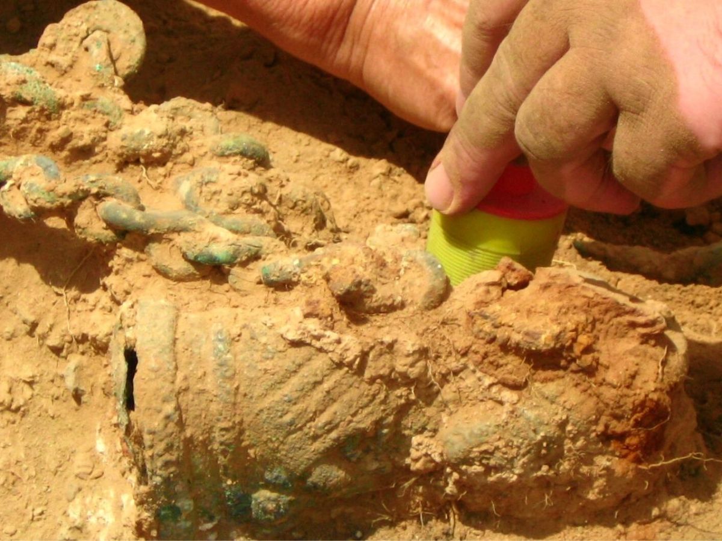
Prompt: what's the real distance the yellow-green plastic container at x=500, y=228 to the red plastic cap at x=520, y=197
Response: 10mm

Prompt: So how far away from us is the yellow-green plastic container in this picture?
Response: 312mm

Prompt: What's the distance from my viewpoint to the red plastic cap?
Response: 315mm

